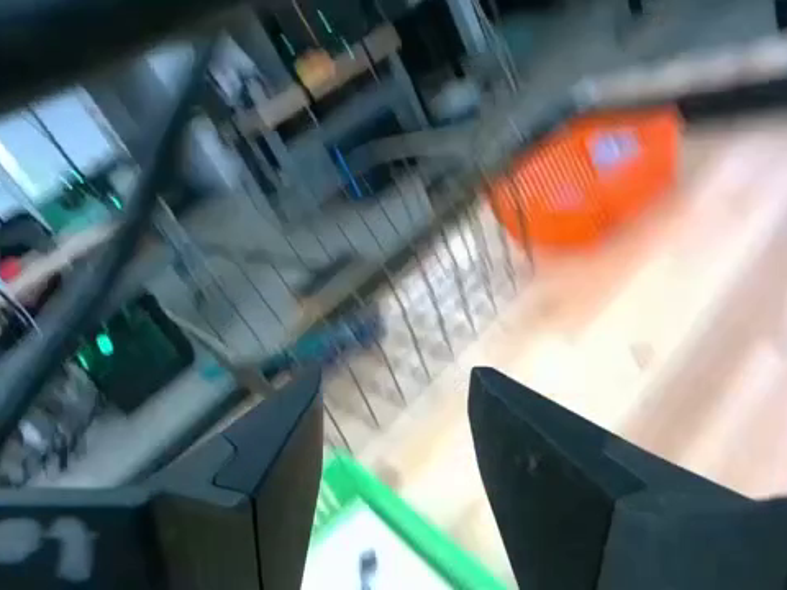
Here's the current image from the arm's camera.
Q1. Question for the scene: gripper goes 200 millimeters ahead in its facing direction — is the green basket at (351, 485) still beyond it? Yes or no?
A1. No.

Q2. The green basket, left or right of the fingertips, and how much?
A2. Left: 12 millimeters.

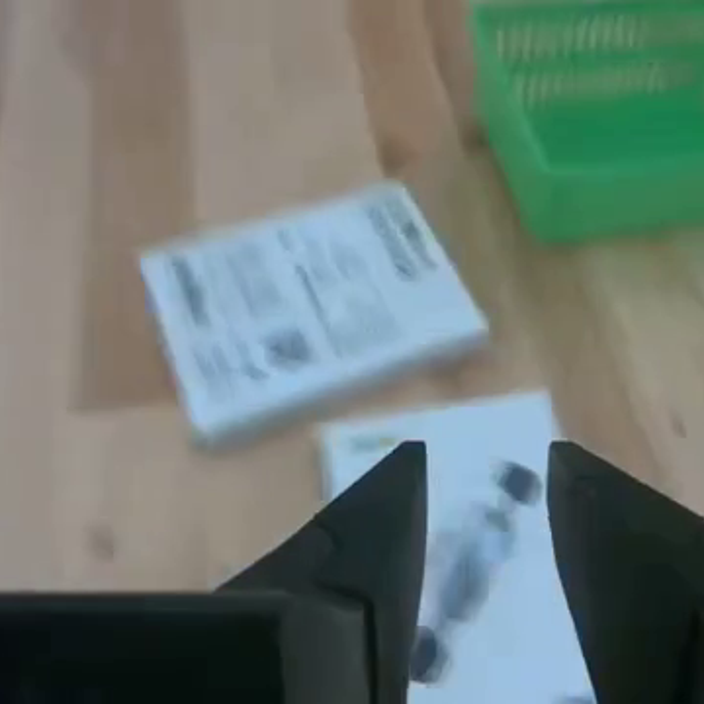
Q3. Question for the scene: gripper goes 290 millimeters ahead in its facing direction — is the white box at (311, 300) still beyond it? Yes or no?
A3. No.

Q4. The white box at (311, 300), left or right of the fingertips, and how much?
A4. Left: 56 millimeters.

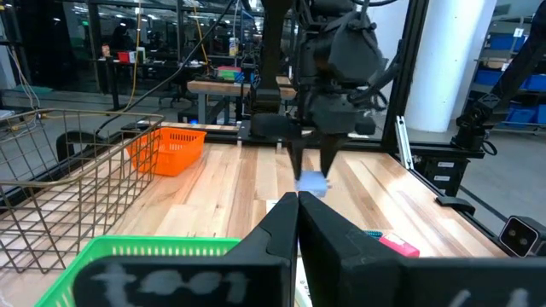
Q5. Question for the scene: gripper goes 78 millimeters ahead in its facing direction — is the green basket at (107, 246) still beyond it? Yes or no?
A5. Yes.

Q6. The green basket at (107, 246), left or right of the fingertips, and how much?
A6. Left: 180 millimeters.

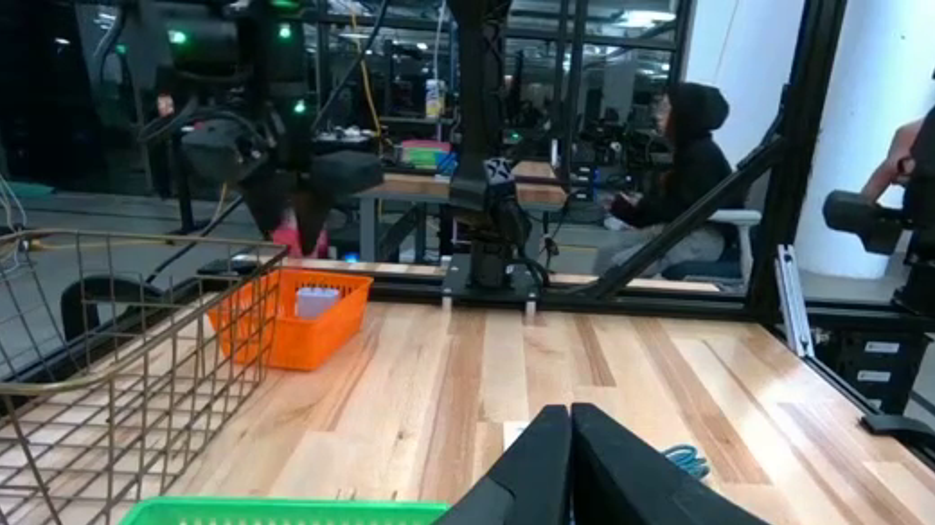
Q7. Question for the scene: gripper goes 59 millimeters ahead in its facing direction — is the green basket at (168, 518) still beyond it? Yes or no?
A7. Yes.

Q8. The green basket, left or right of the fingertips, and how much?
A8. Left: 180 millimeters.

